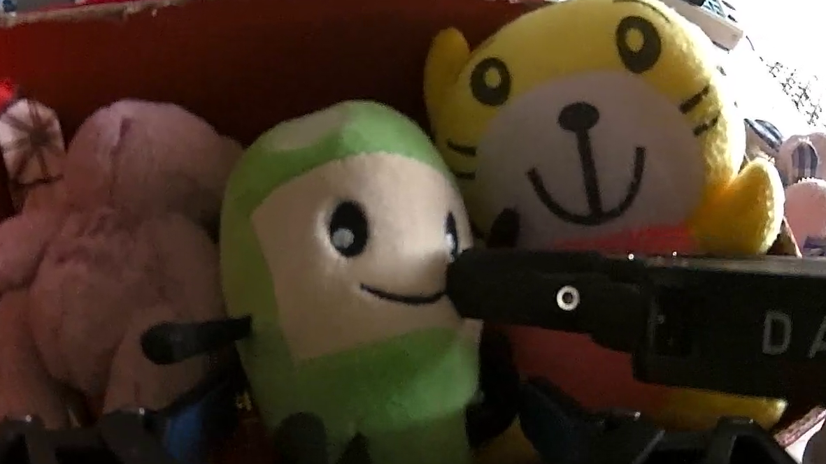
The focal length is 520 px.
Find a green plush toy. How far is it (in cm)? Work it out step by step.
Pixel: (345, 223)
Edge pixels: (230, 179), (473, 461)
Size in the image = √((473 − 230)² + (461 − 179)²) = 372 px
Real size ≈ 10.1 cm
Distance = focal length × real size / size in the image = 520 × 10.1 / 372 = 14.1 cm
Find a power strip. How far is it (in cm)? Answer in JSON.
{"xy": [714, 17], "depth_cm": 46.8}
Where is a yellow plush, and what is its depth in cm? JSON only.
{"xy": [590, 128], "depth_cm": 14.6}
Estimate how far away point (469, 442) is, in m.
0.130
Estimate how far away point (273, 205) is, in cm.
13.2
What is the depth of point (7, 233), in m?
0.143
